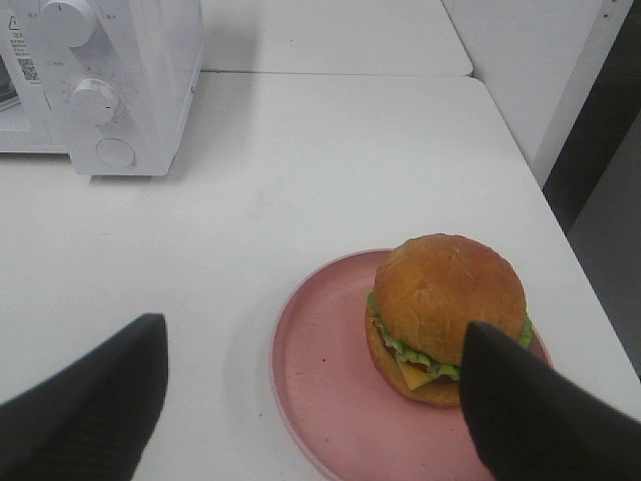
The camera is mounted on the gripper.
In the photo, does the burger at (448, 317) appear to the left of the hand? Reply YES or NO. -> NO.
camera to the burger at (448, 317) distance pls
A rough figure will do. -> Its depth is about 31 centimetres.
